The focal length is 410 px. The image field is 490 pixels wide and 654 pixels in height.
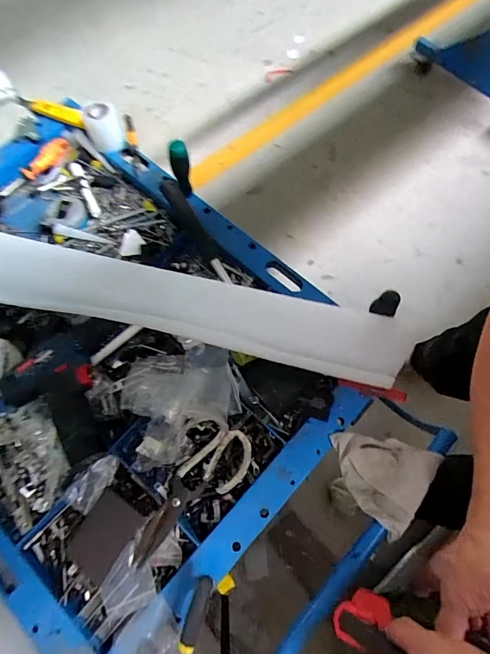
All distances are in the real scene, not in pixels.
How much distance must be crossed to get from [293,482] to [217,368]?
0.18m

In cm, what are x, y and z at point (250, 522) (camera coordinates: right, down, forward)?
(0.7, 25.1, 52.5)

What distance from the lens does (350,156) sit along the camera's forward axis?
5.191ft

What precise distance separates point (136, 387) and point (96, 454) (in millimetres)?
104

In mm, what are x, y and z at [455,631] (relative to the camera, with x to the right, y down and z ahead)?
(207, 299, 402)

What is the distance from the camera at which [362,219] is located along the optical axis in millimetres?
1542

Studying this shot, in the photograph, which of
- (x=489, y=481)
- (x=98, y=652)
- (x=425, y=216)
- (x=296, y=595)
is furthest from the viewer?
(x=425, y=216)

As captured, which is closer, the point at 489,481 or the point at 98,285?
the point at 489,481

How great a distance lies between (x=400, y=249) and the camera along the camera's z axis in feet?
4.93

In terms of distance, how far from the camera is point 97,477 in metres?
0.55

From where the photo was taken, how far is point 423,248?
1501 millimetres

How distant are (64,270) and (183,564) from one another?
408mm

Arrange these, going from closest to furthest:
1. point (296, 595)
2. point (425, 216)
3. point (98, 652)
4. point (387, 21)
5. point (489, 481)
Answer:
point (489, 481) → point (98, 652) → point (296, 595) → point (425, 216) → point (387, 21)

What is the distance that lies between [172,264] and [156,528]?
402 millimetres

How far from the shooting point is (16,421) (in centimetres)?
59.6

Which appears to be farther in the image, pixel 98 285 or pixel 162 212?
pixel 162 212

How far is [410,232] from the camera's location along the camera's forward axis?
151.6 cm

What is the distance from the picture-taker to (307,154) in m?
1.56

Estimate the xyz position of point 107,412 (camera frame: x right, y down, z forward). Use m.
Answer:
(-0.197, 0.123, 0.587)

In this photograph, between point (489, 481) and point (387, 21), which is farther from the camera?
point (387, 21)

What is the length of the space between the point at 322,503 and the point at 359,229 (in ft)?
3.18

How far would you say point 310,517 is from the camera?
119.1cm

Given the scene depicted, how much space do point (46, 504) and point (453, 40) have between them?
2.05 meters
